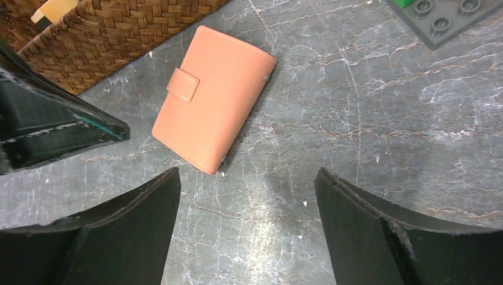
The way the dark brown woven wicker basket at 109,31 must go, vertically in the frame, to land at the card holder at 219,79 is down.
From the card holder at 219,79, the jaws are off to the right as seen in the photo.
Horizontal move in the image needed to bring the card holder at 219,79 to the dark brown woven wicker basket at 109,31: left.
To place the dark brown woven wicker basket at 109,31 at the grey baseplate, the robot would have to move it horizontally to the right in the image.
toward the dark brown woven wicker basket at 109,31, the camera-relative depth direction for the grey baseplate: farther
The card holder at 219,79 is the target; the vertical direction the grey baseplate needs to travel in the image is down.
